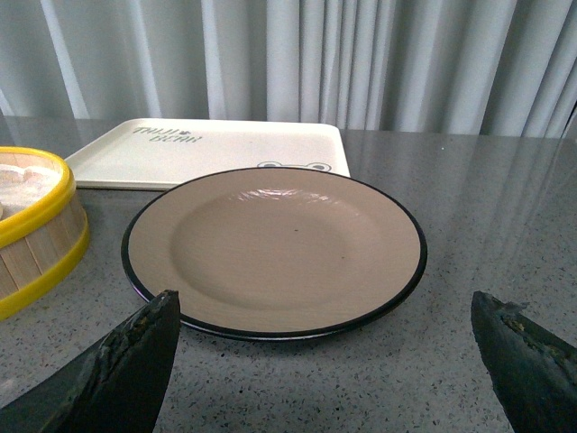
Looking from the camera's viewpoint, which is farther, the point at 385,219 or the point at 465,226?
the point at 465,226

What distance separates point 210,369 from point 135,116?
0.652 m

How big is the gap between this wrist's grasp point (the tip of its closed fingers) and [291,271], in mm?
182

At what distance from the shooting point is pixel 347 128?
2.233ft

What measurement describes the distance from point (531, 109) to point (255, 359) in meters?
0.684

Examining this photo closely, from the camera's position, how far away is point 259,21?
1.998 feet

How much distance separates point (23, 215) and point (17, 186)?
0.147 meters

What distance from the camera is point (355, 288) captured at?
0.240 meters

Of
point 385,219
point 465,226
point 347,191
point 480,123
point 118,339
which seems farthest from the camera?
point 480,123

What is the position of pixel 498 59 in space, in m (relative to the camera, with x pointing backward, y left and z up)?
(-0.593, -0.349, 0.269)

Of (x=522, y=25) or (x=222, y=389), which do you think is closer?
(x=222, y=389)

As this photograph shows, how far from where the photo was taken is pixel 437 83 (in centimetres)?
63.9

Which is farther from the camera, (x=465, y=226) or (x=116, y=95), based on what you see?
(x=116, y=95)

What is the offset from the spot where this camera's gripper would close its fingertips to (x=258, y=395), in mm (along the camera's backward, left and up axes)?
(-104, 25, -78)

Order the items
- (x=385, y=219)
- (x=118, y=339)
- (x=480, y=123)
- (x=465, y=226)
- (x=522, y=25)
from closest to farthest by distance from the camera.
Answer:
(x=118, y=339) < (x=385, y=219) < (x=465, y=226) < (x=522, y=25) < (x=480, y=123)

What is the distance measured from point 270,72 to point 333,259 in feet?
1.525

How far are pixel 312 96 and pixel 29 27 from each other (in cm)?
53.3

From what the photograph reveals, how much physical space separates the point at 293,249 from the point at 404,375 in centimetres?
13.0

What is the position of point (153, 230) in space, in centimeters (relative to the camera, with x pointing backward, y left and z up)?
(-27.5, 10.4, -0.7)

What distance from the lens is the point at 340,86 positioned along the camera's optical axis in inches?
25.03

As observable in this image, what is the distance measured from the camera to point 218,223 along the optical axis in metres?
0.323

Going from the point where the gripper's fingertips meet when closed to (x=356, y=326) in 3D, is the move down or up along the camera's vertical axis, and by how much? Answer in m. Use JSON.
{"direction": "down", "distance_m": 0.034}

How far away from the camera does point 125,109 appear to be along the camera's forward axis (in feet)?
2.381

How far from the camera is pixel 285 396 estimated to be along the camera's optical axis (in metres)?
0.204

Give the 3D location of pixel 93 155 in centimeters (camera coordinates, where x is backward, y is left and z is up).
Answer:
(-53.5, 29.3, 9.8)

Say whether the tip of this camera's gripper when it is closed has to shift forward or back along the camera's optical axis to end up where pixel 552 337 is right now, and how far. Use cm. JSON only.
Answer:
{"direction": "back", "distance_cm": 2.2}

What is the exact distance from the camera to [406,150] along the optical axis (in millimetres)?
588
